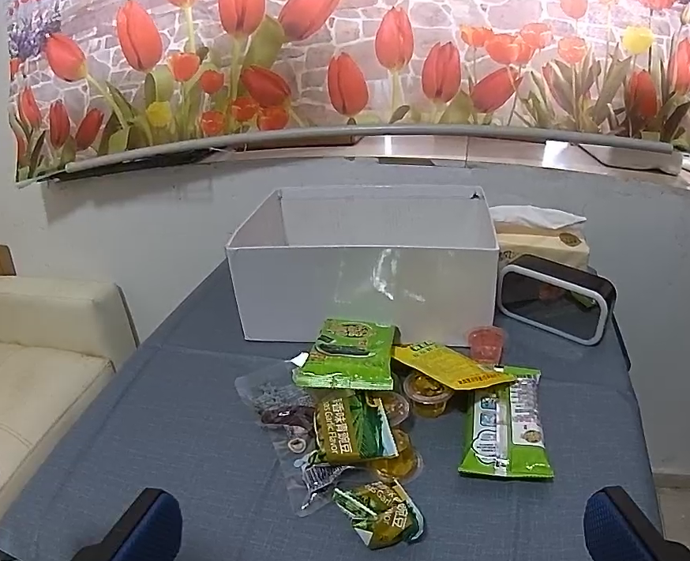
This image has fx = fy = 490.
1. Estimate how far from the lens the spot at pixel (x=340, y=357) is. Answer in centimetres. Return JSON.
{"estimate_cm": 42.0}
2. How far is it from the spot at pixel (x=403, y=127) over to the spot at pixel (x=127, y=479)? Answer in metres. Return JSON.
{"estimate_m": 0.615}
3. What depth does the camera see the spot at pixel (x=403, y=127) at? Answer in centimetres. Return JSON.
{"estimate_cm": 73.4}
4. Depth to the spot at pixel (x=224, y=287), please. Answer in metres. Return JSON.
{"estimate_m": 0.690}
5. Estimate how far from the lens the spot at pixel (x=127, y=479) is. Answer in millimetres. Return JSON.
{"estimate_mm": 388}
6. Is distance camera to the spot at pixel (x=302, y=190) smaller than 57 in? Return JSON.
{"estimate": true}
